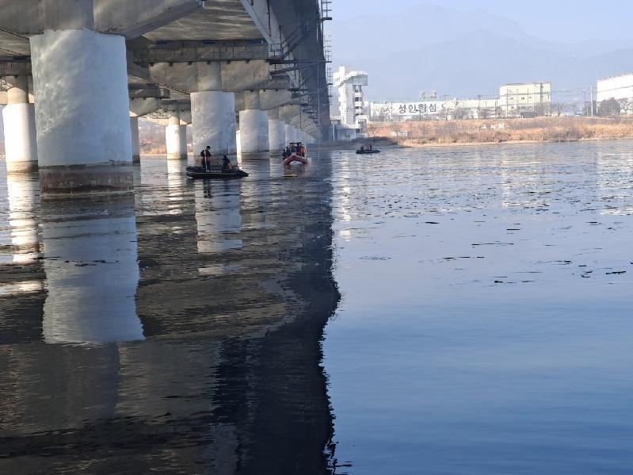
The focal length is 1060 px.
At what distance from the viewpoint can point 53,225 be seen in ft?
81.3

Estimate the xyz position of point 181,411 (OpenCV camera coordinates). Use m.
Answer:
(-0.88, 1.14, 6.92)

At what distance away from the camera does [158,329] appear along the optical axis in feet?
33.4

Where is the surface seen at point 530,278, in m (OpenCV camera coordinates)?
(2.75, 0.53, 13.60)

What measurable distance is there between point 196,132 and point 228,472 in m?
63.7

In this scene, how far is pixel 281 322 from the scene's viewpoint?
34.5 feet

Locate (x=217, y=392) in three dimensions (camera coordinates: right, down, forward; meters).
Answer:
(-0.70, 1.10, 7.47)

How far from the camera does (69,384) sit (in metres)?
7.83

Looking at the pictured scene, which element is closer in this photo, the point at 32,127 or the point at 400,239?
the point at 400,239

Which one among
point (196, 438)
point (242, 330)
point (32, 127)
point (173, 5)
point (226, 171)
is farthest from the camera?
point (32, 127)

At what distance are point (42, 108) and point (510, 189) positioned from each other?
51.6ft

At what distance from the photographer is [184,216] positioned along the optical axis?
26907 millimetres

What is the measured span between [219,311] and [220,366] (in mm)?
2936

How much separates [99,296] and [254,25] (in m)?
40.3

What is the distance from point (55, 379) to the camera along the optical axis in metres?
8.02

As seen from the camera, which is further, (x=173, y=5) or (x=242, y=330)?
(x=173, y=5)

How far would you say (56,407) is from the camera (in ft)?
23.4

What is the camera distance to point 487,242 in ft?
60.4

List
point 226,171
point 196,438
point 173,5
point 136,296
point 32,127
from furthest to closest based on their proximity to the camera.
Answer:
point 32,127
point 226,171
point 173,5
point 136,296
point 196,438

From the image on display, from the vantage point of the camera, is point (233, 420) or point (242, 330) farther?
point (242, 330)

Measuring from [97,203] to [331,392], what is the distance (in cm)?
2627

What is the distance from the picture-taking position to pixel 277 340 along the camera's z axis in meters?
9.49

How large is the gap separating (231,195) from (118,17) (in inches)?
285
